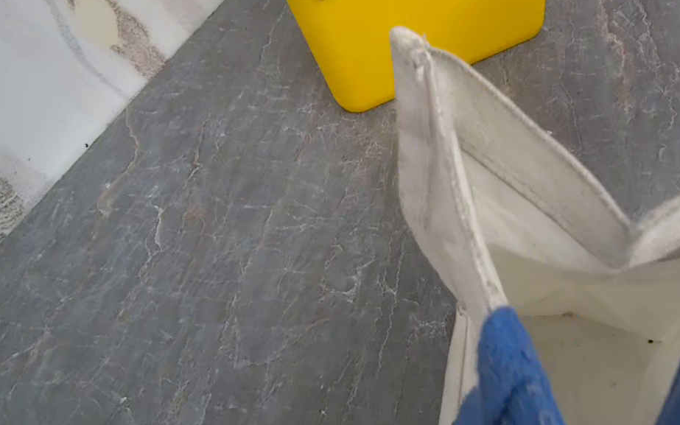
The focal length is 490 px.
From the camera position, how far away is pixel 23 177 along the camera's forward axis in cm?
47.9

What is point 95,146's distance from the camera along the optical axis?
47.2 centimetres

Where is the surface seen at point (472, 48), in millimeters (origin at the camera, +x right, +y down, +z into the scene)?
(106, -120, 378)

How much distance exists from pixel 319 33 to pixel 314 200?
0.11 metres

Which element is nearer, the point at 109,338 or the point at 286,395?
the point at 286,395

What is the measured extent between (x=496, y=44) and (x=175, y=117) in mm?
268

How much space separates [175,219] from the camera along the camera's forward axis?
16.26 inches

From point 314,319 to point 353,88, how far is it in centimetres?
16.2

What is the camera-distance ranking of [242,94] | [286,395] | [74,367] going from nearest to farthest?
[286,395] → [74,367] → [242,94]

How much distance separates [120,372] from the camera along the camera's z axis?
0.37m

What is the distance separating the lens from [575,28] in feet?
1.25

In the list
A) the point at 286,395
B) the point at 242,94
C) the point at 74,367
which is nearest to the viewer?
the point at 286,395

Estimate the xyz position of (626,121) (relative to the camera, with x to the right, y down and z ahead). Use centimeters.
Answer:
(21.3, -6.5, 33.0)

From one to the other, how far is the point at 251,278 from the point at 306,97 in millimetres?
147

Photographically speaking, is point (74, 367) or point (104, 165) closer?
point (74, 367)

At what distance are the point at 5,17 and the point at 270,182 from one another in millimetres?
244

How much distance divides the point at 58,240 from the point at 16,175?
8.0cm

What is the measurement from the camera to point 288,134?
0.42 meters

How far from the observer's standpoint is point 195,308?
1.227ft

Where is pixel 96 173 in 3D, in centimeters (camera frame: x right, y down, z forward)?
(-18.1, -2.7, 45.7)

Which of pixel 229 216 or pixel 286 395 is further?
pixel 229 216

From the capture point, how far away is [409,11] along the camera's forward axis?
0.35 m

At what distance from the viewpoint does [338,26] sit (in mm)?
348
